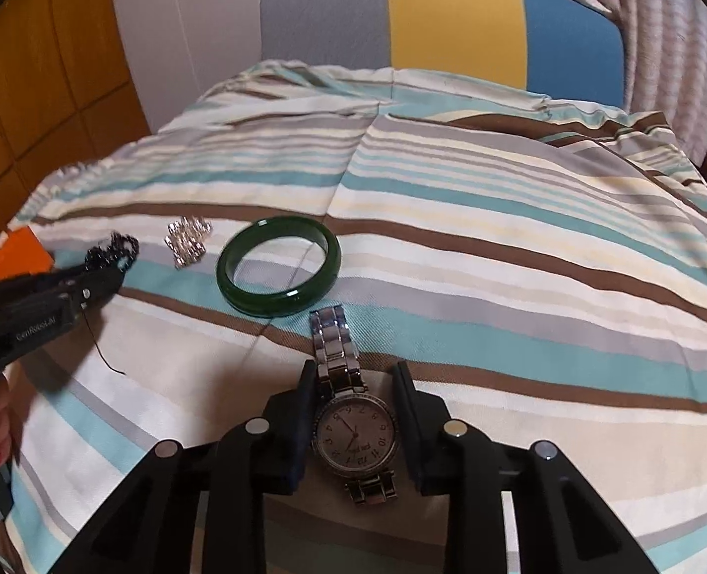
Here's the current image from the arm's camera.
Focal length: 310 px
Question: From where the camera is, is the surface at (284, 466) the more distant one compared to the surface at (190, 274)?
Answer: No.

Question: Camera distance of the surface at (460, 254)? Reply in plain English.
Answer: I'd say 16.9cm.

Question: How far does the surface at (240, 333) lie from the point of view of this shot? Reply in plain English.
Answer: Somewhere near 14.2cm.

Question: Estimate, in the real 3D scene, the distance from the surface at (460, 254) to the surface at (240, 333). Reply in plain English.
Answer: Around 12.8cm, point to point.

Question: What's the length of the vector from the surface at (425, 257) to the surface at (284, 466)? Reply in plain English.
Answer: That's roughly 13.4cm.

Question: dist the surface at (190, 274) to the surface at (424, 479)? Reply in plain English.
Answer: Around 17.3cm, point to point.

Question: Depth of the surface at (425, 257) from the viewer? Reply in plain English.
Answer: The depth is 16.9cm.

